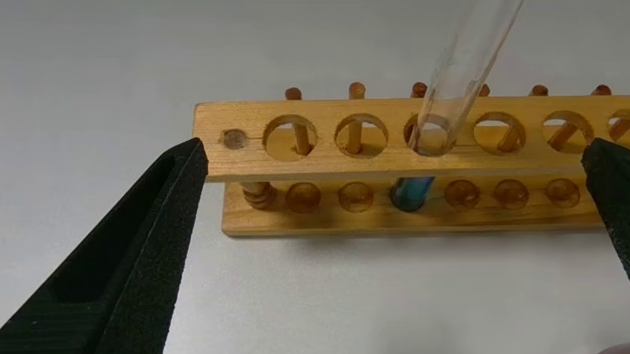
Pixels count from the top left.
Tell me the distance between the camera and the point at (551,310).
0.256 meters.
Tell me how far it is between the point at (441,113) and the point at (458,337).
0.136 meters.
Range to the point at (573,90)?
0.313 meters.
Who's farther from the camera here, the point at (458,337) or the point at (103,76)?
The point at (103,76).
Please compute the straight-line distance between the point at (416,78) and the point at (103,76).
0.212 meters.
